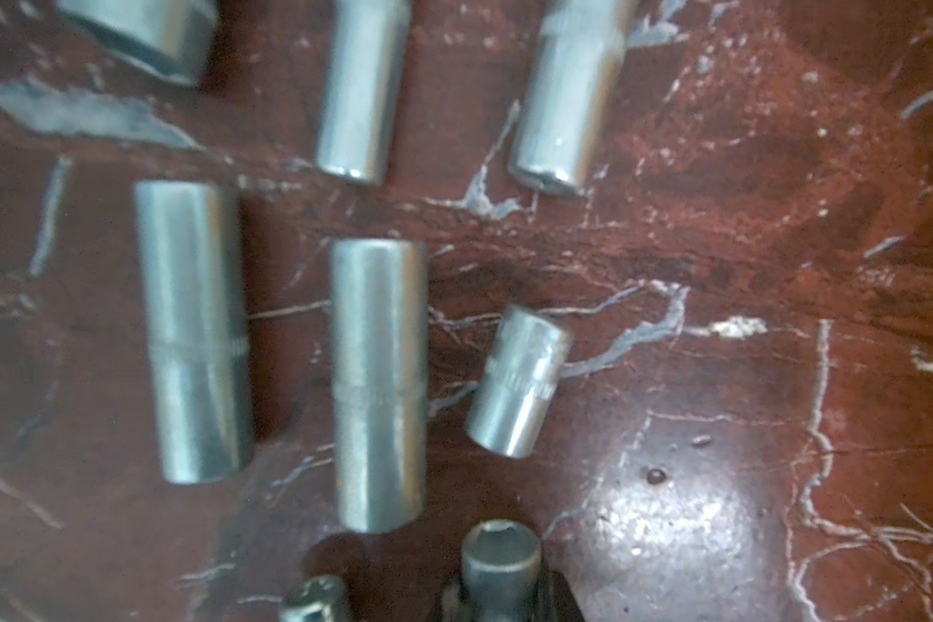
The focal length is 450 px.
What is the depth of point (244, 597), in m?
0.10
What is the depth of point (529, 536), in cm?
9.0
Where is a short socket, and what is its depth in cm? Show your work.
Location: (531, 341)
Edges: (494, 451), (542, 315)
Apparent size = √((542 − 494)² + (451 − 315)²) = 144 px
True size ≈ 2.5 cm
Depth = focal length × true size ÷ apparent size = 450 × 2.5 ÷ 144 = 7.8 cm
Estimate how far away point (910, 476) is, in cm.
10.1
